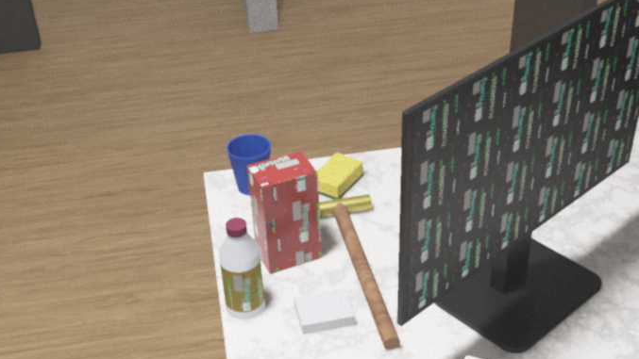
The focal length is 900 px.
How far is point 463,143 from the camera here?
1.068 m

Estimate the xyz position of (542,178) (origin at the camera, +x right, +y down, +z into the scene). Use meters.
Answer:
(0.305, -0.001, 1.245)

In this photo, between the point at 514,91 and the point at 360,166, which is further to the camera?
the point at 360,166

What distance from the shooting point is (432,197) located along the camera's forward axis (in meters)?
1.071

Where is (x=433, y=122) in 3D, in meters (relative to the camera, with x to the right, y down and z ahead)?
(0.126, -0.063, 1.006)

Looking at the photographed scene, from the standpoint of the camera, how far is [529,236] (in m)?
1.317

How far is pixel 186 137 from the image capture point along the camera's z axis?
2.928 meters

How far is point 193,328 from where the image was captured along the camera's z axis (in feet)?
7.295

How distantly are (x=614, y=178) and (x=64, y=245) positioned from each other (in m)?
1.541

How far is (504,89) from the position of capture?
3.540ft

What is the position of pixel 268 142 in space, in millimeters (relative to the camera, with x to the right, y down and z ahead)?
(-88, -63, 1558)

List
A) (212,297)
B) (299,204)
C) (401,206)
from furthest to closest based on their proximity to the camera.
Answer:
(212,297) > (299,204) > (401,206)

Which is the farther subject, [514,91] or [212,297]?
[212,297]

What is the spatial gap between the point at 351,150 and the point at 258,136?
4.186 feet

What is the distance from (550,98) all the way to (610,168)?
0.280 m

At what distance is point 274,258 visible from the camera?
139.3 centimetres

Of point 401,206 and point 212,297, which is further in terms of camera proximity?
point 212,297

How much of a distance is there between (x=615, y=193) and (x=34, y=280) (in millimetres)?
1536

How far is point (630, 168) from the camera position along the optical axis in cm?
160.5

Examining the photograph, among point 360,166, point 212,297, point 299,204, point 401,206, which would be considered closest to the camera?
point 401,206

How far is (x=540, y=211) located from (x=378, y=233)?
0.968 feet

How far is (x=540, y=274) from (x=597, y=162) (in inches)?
7.42

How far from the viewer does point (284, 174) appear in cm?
133.2
